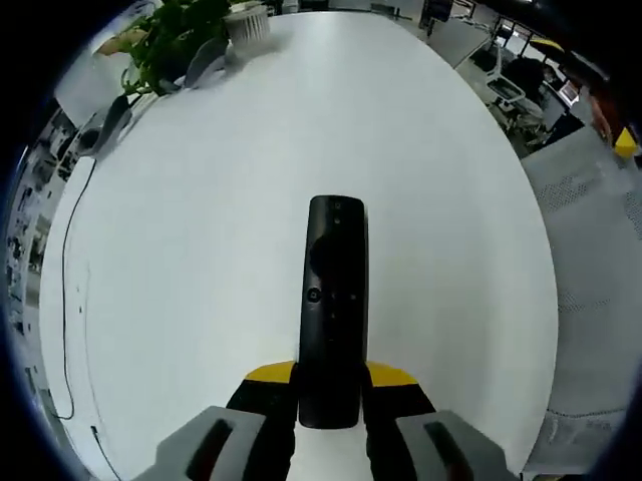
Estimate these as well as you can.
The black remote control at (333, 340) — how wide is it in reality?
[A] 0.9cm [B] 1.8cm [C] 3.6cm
[C] 3.6cm
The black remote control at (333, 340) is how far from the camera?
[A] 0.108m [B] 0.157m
[A] 0.108m
